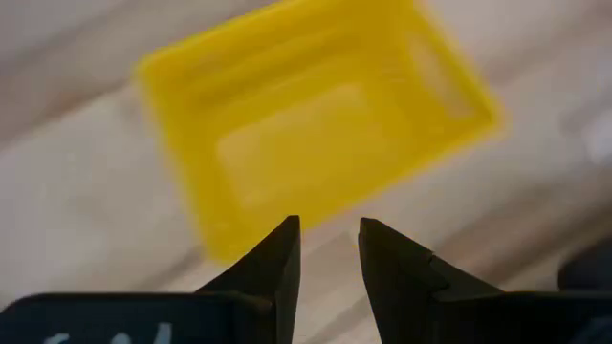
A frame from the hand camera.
Question: Lateral shift needed to align the end effector with the yellow basket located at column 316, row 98? Tell me briefly.
Answer: Close to 0.2 centimeters to the left.

Question: In the image, to point at the yellow basket, up or down for the end effector? Answer in a sentence.
Answer: It's up.

Question: What is the depth gap between the gripper fingertips and the yellow basket, along the approach direction only? Tell me briefly.
Answer: 15.0 centimeters.

